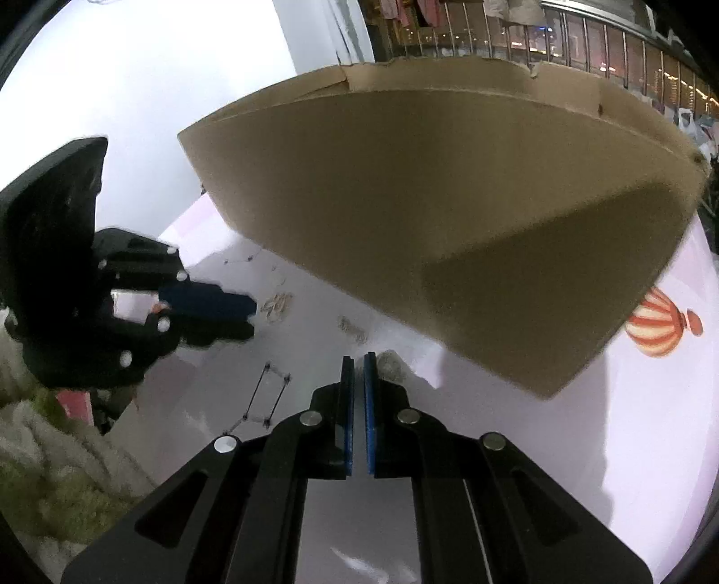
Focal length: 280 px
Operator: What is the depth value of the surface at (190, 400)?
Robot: Looks like 0.141 m.
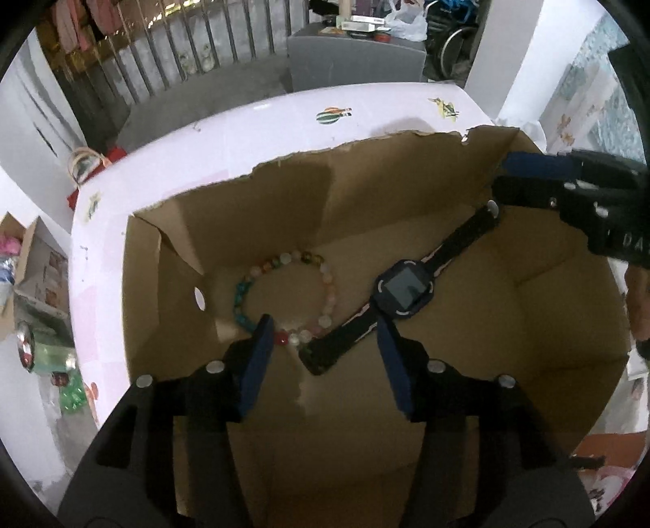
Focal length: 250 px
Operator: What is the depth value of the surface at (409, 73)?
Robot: Looks like 0.745 m.
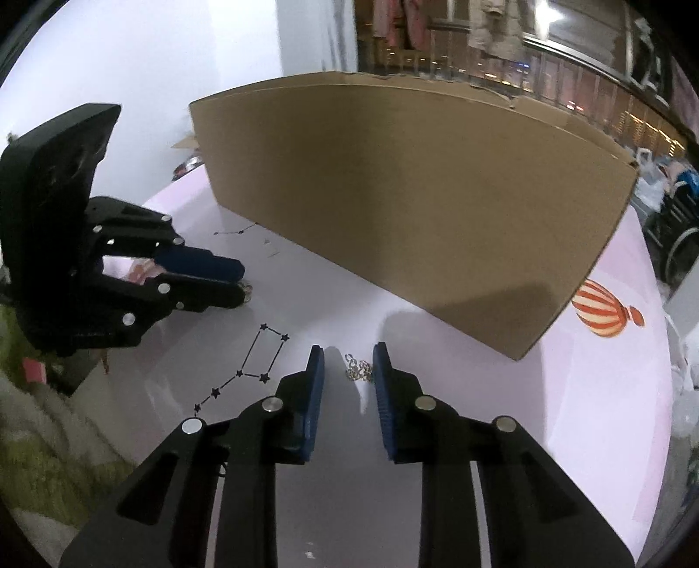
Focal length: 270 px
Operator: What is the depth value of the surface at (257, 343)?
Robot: Looks like 0.135 m.
